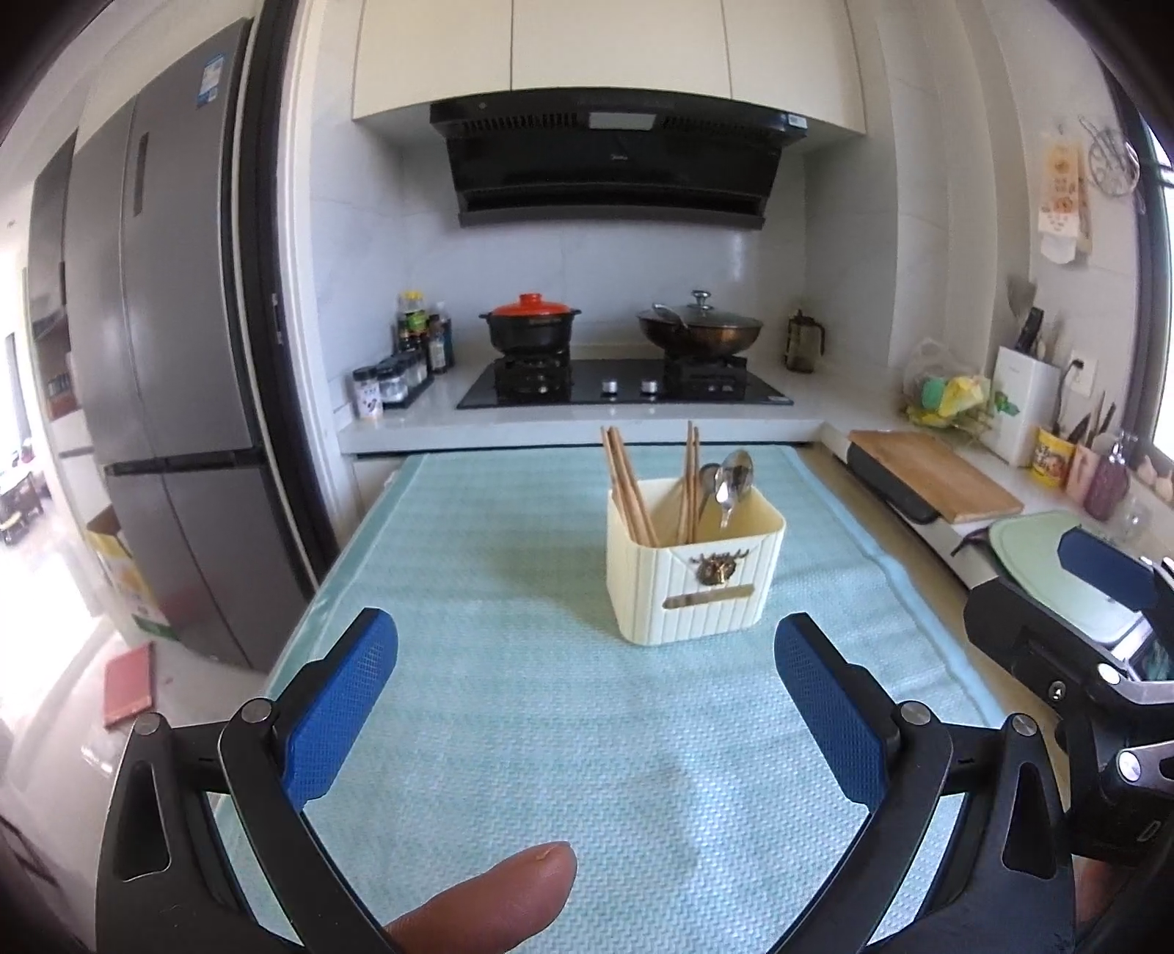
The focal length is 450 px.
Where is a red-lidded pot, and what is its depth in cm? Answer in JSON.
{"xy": [527, 326], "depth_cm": 98.7}
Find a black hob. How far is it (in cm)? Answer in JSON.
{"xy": [544, 379], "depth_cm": 104.4}
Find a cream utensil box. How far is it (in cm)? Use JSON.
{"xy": [687, 591], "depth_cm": 40.5}
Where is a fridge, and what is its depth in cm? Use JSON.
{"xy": [213, 555], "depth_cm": 91.1}
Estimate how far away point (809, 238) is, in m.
1.139
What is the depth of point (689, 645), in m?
0.438
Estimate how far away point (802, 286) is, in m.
1.243
